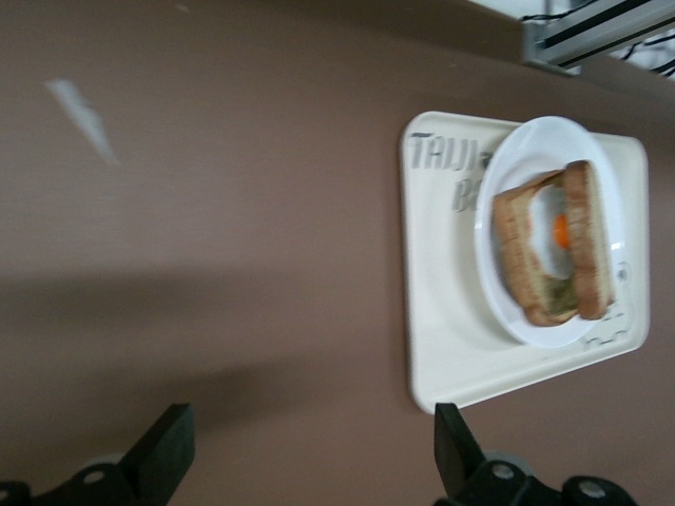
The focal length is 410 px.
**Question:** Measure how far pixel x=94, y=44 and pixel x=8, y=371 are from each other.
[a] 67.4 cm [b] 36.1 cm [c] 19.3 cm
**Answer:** c

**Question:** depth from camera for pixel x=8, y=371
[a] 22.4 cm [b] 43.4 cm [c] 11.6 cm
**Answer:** a

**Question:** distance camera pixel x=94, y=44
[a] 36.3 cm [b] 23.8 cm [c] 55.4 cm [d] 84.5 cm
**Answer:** b

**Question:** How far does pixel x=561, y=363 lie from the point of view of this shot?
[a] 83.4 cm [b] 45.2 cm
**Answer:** b

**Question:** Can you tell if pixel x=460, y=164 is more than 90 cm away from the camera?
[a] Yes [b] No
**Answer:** b

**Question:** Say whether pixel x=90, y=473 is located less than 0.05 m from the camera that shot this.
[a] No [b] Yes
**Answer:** a

